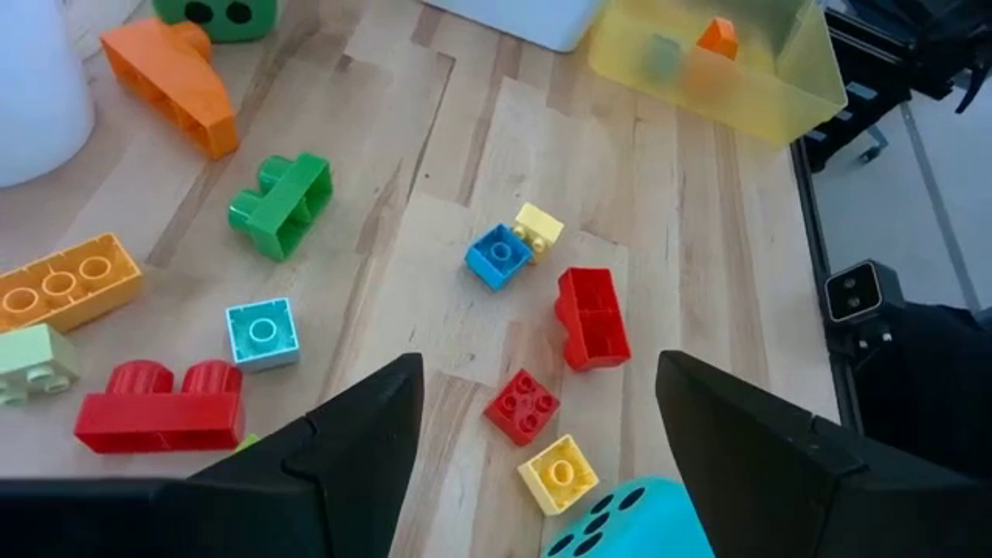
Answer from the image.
Measured from the fingertips in the gripper frame, the red two-stud plastic block at <140, 419> lies 0.173 m to the left, 0.079 m down and 0.093 m forward.
Depth-wise, along the approach, the blue block at <501, 253> lies in front of the fingers by 0.235 m.
The green block at <273, 211> lies ahead of the gripper tips, along the gripper axis, by 0.192 m.
The lateral move that lines the hand up with the blue block at <501, 253> is 0.010 m to the left.
Compared with the jaws, the green block at <273, 211> is off to the left.
